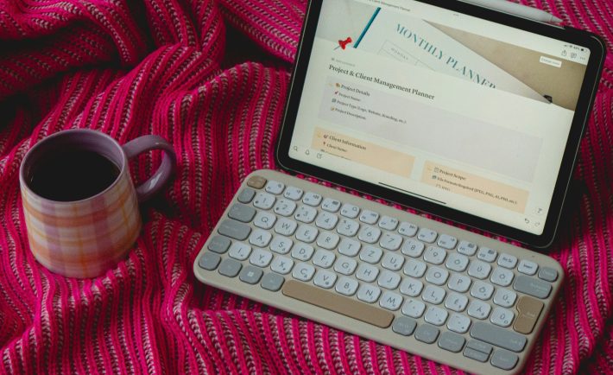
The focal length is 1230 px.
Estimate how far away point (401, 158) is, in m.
1.071
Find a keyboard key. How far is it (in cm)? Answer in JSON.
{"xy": [338, 303], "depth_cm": 101.1}
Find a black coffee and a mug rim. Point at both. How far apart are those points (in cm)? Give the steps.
Black coffee: pixel (72, 175), depth ≈ 101.0 cm
Mug rim: pixel (64, 134), depth ≈ 100.8 cm
Offset across the image ≈ 3.4 cm
Depth offset = 101.0 - 100.8 = 0.2 cm
Straight-line distance = √(offset across the image² + depth offset²) = √(3.4² + 0.2²) = 3.4 cm
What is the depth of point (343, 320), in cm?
100.4
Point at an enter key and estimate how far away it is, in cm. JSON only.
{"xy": [527, 314], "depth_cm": 100.2}
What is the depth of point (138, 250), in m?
1.033
